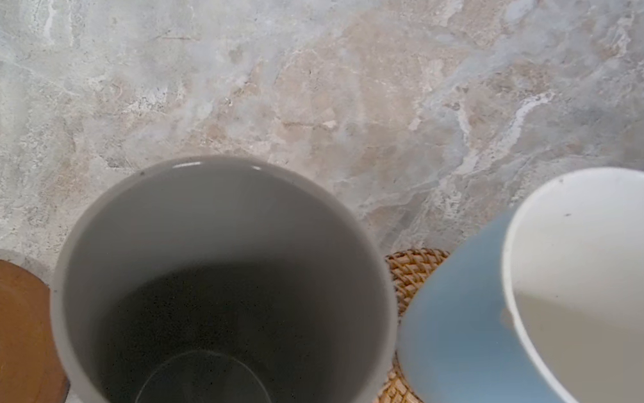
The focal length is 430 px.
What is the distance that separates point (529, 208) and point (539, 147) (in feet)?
0.550

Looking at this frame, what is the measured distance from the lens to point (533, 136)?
1.065 ft

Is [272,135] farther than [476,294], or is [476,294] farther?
[272,135]

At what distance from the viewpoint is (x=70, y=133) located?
24.8 centimetres

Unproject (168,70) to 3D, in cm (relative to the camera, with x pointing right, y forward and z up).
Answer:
(-10.5, 28.5, 8.4)

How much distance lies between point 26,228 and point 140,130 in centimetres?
9.1

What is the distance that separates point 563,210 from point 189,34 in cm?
24.1

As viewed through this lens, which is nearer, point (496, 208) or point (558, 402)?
point (558, 402)

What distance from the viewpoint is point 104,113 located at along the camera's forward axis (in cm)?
26.0

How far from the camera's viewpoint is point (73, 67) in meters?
0.269

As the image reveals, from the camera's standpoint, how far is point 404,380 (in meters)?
0.231

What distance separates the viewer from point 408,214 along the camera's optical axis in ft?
0.919

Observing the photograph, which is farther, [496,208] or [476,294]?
[496,208]

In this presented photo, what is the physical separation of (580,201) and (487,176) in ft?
0.413

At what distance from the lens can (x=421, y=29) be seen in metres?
0.345

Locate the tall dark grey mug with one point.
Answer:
(223, 221)

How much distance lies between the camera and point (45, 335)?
0.613 ft

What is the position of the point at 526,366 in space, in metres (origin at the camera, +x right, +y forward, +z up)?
(0.056, 0.142, -0.046)
